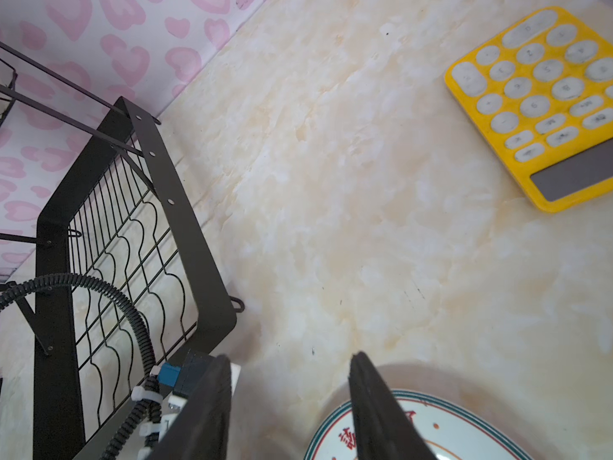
To get rid of the part of the white plate near 459,436 with a single half-width crop, which side should I cut away, right or left?
right
I want a half-size crop that includes the part of the white plate near 459,436. Which half do I discard, left or right?
left
